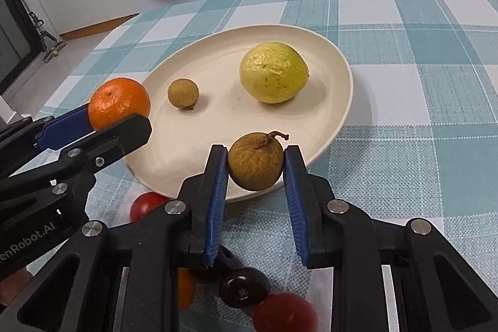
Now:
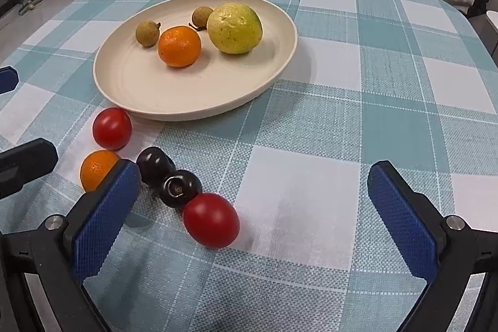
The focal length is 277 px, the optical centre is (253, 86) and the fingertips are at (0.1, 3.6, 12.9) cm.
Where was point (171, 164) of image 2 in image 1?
[229, 257]
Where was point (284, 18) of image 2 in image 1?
[328, 48]
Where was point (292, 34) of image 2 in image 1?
[343, 67]
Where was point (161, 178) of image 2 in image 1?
[220, 276]
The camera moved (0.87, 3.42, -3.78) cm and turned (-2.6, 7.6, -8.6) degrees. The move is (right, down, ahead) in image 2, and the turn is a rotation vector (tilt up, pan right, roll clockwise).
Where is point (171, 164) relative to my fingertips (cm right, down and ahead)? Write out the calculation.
Same point in image 1: (229, 257)
Lens distortion: too large to triangulate
Estimated depth: about 16.8 cm
Right of the camera: about -5.3 cm
Down from the camera: about 5.1 cm
From the fingertips = (right, down, depth) - fingertips = (-5.3, 5.1, 16.8) - (0.1, 3.6, 12.9) = (-5.4, 1.5, 3.9) cm
If I closed now, would that point be between the fingertips? no
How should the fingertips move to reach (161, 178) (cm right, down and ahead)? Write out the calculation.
Same point in image 1: (220, 276)
Lens distortion: too large to triangulate
Estimated depth: about 15.9 cm
Right of the camera: about -5.8 cm
Down from the camera: about 5.8 cm
From the fingertips = (right, down, depth) - fingertips = (-5.8, 5.8, 15.9) - (0.1, 3.6, 12.9) = (-5.9, 2.2, 3.0) cm
If I closed now, would that point be between the fingertips? no
